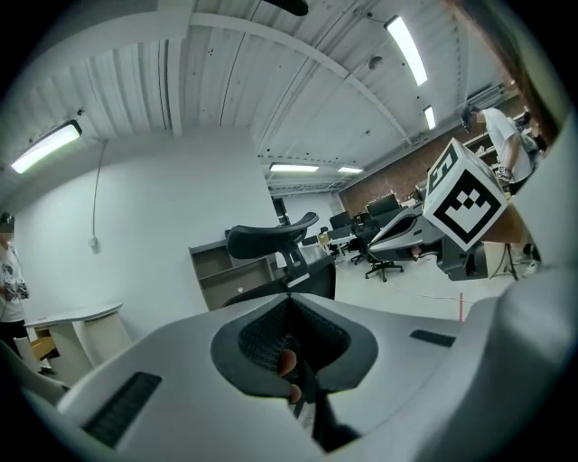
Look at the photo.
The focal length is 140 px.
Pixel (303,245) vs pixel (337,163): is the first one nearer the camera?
No
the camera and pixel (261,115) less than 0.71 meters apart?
No
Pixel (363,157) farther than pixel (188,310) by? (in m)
2.98 meters
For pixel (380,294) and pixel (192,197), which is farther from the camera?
Pixel (380,294)
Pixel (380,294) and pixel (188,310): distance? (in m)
2.23 meters
